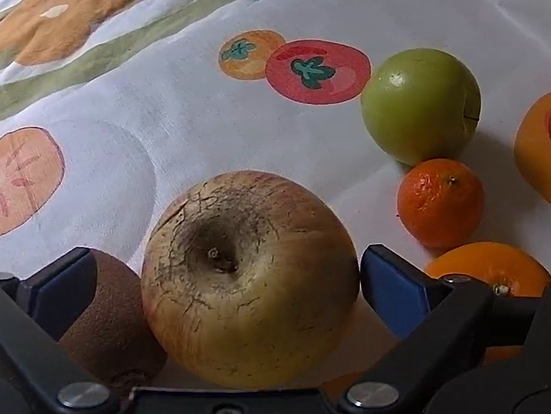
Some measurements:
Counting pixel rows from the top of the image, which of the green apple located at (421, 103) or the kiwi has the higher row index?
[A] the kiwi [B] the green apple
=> A
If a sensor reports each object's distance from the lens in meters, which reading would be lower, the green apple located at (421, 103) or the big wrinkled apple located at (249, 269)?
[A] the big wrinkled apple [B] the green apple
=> A
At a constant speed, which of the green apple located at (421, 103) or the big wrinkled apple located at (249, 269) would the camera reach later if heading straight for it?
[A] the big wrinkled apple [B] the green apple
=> B
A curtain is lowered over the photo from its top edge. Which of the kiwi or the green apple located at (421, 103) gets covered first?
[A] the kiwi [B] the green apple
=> B
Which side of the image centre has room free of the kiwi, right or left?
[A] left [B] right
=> B
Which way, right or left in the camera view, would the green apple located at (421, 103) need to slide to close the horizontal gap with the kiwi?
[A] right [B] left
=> B
